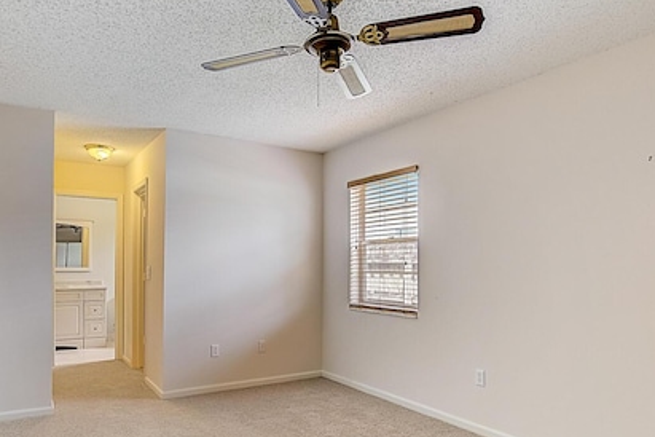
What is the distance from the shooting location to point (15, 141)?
3.81m

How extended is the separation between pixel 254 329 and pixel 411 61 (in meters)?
2.95

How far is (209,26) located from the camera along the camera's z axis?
261 cm

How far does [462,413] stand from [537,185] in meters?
1.74

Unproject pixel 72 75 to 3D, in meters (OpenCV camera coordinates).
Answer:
(-1.68, -0.93, 3.22)

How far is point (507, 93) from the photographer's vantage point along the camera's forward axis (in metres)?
3.50

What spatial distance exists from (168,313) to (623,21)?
388 centimetres

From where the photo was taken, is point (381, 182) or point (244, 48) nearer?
point (244, 48)

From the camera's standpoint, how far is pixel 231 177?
4812 mm

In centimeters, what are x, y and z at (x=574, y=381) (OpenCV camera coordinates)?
(149, 99, 292)

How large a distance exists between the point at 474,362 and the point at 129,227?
4178 mm

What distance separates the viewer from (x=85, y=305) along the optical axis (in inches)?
286

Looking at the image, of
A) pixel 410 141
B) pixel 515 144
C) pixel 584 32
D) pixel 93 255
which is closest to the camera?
pixel 584 32

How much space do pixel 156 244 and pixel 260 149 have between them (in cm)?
142

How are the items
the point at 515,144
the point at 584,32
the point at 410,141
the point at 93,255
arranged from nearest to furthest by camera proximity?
the point at 584,32 < the point at 515,144 < the point at 410,141 < the point at 93,255

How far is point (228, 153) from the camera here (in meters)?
4.82

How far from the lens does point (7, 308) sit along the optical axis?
3653 mm

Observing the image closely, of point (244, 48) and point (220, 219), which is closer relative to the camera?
point (244, 48)

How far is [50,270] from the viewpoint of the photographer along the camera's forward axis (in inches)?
151

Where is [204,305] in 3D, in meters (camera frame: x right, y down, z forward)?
(-1.17, 0.83, 4.53)

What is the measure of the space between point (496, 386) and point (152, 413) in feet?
8.77

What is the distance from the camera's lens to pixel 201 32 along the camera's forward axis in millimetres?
2674

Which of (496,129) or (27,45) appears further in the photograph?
(496,129)
